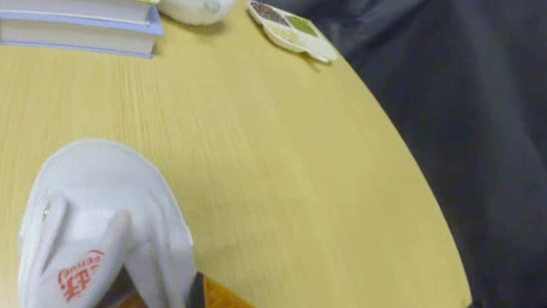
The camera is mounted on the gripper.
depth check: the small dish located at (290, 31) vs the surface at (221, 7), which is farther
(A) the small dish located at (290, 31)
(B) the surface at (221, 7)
(A)
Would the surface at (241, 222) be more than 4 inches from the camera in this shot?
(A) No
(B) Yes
(B)
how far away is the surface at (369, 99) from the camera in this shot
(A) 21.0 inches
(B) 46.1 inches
(A)
